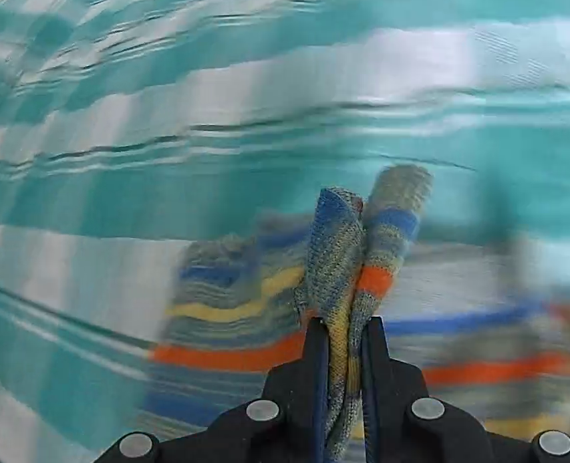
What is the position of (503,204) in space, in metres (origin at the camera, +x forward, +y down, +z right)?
(0.181, -0.013, 0.106)

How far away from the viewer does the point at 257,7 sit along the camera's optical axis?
0.394 meters

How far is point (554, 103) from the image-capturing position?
0.187 metres

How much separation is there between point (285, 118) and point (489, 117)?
140 mm

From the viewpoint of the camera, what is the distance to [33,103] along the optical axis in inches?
22.23

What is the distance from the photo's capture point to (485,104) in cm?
20.9

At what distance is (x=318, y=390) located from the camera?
86mm

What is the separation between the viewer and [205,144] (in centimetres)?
31.2

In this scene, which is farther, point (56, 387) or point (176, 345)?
point (56, 387)

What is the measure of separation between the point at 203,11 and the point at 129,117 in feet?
0.561

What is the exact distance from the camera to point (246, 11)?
1.309 ft

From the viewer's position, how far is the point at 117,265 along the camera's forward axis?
0.302 metres

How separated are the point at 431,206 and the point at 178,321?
0.167 m

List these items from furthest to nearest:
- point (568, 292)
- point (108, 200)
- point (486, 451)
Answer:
point (108, 200), point (568, 292), point (486, 451)

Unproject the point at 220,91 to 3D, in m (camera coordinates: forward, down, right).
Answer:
(0.337, -0.119, -0.057)

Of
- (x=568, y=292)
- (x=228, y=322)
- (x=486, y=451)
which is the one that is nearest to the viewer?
(x=486, y=451)

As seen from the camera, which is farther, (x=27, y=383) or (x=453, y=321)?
(x=27, y=383)

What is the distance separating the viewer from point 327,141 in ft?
0.833

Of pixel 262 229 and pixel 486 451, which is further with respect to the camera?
pixel 262 229

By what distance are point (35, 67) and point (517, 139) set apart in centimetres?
77.9

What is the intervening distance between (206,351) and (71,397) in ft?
0.460

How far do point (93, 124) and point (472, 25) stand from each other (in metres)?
0.399

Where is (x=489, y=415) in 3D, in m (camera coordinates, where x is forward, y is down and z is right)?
(0.146, 0.079, 0.084)
